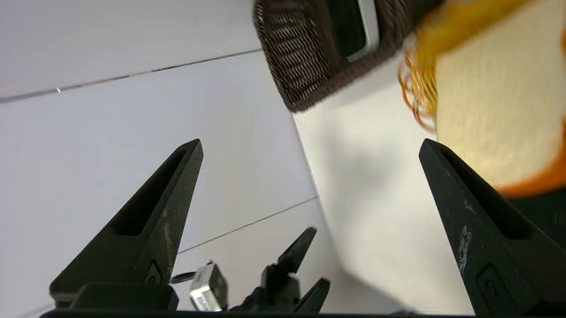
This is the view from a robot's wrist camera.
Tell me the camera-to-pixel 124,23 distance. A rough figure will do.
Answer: Maybe 611 millimetres.
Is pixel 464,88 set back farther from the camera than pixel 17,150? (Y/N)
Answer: N.
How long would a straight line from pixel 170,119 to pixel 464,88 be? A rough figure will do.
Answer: They're about 577 millimetres apart.
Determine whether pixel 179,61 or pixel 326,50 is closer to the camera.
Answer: Closer: pixel 326,50
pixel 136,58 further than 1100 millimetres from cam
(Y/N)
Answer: N.
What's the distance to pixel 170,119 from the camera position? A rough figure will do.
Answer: About 647 millimetres.
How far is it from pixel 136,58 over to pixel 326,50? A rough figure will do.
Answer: ~411 millimetres
